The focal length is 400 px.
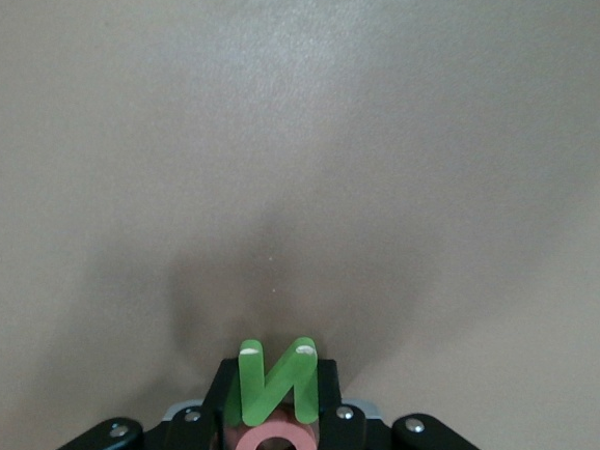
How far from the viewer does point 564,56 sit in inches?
5.75

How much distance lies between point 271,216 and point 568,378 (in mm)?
141

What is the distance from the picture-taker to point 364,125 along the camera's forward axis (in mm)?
145

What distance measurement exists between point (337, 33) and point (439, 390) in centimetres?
14.2

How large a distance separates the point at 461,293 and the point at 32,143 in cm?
16.6

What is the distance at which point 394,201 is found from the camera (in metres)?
0.149

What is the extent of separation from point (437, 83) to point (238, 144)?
0.075 m

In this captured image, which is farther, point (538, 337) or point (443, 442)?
point (538, 337)

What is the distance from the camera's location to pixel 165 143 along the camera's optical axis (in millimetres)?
142

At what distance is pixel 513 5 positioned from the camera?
14.3cm

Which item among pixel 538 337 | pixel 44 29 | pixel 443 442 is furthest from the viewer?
pixel 538 337

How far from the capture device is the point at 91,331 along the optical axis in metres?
0.149

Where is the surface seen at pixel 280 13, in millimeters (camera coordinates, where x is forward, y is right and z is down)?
(139, -7, -72)

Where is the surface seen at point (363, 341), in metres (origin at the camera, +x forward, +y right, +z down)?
(0.156, 0.025, 0.046)

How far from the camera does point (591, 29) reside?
0.145 metres

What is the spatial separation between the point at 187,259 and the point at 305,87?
2.96 inches

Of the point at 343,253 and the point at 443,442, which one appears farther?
the point at 343,253

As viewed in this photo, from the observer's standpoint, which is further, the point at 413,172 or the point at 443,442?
the point at 413,172

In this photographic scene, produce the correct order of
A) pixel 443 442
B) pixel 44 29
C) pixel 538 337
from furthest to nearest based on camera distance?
pixel 538 337
pixel 44 29
pixel 443 442

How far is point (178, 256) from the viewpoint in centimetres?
14.8

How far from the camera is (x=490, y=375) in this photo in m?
0.161

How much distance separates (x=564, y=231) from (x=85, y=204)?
180mm

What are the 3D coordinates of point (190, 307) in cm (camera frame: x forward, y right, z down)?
(15.0, -4.1, 3.1)
